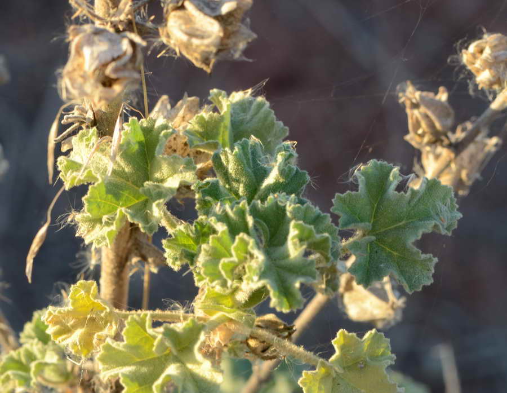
Input: Please identify which of the dried seed pod at (101, 64) and the dried leaf at (40, 237) is nearest the camera.
Output: The dried seed pod
Input: I'm wondering how far the fuzzy green leaf at (393, 224) is from the point at (144, 168).
Output: 2.1 in
Input: What is the distance between the dried leaf at (40, 237) and the dried seed pod at (101, 64), measured point to point?
Output: 2.1 in
